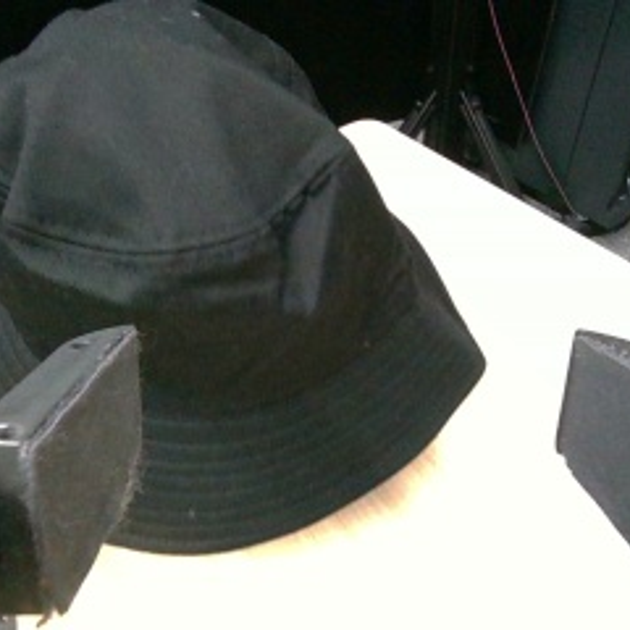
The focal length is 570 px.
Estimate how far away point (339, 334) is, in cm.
23.9
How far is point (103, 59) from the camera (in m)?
0.194
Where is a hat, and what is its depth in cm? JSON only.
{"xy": [177, 211], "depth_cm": 19.1}
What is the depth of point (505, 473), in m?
0.341
